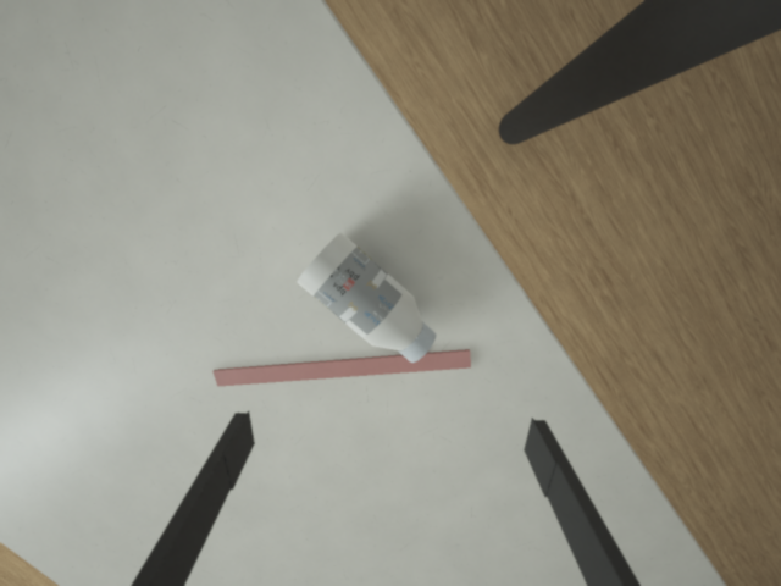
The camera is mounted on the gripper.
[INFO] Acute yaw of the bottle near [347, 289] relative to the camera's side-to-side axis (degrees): 42
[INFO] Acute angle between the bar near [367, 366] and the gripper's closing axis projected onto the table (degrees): 9
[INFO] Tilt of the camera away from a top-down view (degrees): 18
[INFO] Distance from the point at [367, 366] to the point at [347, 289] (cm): 9.6
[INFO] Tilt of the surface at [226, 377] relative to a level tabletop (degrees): 0
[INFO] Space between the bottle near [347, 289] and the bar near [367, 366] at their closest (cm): 1.5
